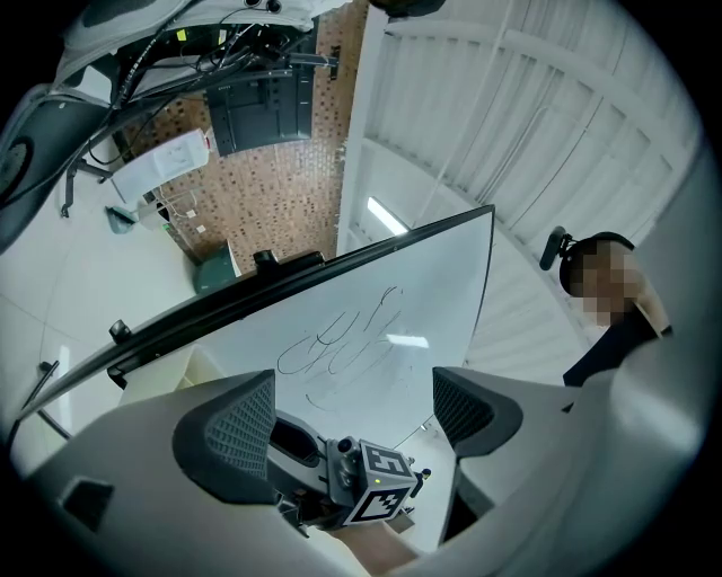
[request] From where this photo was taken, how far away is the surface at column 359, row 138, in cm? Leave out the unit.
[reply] 192.5
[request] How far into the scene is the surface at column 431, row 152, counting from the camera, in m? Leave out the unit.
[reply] 1.518
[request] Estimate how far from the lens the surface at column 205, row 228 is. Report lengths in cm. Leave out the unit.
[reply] 163.1
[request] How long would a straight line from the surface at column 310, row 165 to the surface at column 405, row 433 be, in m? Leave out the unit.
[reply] 2.820
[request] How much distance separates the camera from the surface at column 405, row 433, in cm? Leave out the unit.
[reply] 72.8
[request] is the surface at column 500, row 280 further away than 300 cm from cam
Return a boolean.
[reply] false
